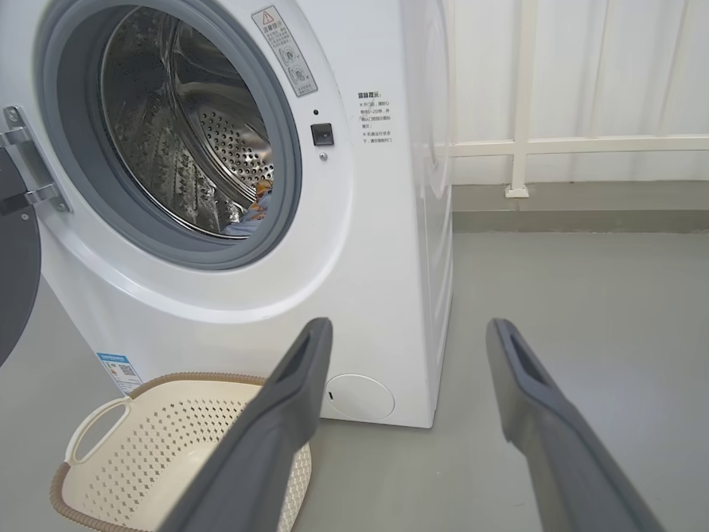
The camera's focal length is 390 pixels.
### If I'm looking through this camera, how far away is the white rail seen at (x=643, y=146) in m? Roughly is fine. Number only.
0.94

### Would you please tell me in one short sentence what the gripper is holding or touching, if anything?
The gripper is not holding or touching anything.

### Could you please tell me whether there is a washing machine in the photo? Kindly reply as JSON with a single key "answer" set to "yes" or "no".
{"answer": "yes"}

### Give me the depth of the spot at (x=142, y=164). Use m. Roughly is fine. Number only.
0.60

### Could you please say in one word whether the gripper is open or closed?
Open

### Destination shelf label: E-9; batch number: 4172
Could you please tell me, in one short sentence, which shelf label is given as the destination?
The destination shelf label is E-9.

